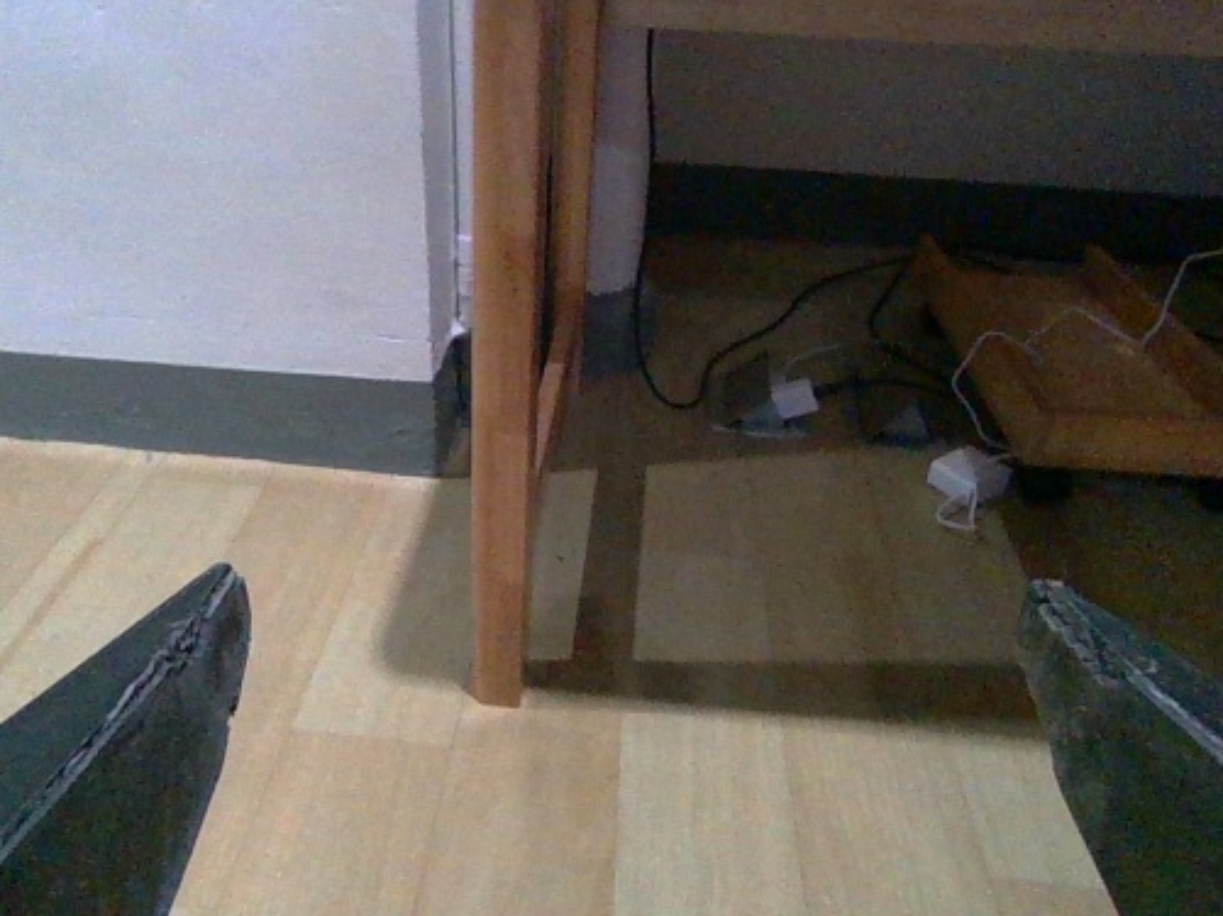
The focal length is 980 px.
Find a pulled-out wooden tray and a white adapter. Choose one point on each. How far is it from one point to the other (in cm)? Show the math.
Pulled-out wooden tray: pixel (1092, 401), depth: about 99.8 cm
White adapter: pixel (972, 477), depth: about 96.0 cm
Offset in the image plane: about 16.0 cm
Depth offset = 99.8 - 96.0 = 3.8 cm
Distance = sqrt(offset in the image plane^2 + depth offset^2) = sqrt(16.0^2 + 3.8^2) = 16.4 cm
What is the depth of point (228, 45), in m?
0.75
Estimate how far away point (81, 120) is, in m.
0.80
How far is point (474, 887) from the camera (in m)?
0.60
